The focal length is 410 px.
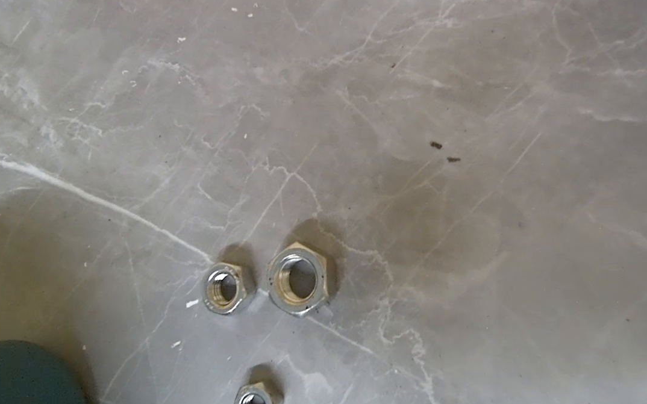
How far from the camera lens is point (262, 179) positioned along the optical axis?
0.18m

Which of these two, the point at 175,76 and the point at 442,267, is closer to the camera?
the point at 442,267

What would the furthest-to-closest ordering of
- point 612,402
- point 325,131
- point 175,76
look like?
point 175,76, point 325,131, point 612,402

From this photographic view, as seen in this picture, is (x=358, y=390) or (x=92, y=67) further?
(x=92, y=67)

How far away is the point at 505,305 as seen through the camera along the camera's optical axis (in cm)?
14.4

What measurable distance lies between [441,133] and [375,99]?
3.1 cm

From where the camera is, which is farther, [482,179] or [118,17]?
[118,17]

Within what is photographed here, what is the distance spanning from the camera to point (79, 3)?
8.89 inches

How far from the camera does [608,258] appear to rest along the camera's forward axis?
0.14m

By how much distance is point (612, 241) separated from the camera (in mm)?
135

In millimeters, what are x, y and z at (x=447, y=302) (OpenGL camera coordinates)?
(47, -35, -150)

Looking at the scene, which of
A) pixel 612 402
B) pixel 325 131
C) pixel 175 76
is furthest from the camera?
pixel 175 76

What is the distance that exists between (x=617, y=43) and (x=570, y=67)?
18 millimetres

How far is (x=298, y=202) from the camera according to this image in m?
0.17

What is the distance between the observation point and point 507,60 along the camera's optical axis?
6.06 inches

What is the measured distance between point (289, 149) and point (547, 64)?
10.8 cm

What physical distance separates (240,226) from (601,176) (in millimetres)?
143

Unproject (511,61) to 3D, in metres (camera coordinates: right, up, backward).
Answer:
(0.074, 0.051, -0.153)

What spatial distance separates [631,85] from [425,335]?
4.48 inches

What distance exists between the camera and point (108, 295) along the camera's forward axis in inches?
7.72

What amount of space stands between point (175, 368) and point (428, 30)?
171 millimetres

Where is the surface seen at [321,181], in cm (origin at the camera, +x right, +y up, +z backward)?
(0.0, 0.8, -17.1)

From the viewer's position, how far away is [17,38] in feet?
0.78
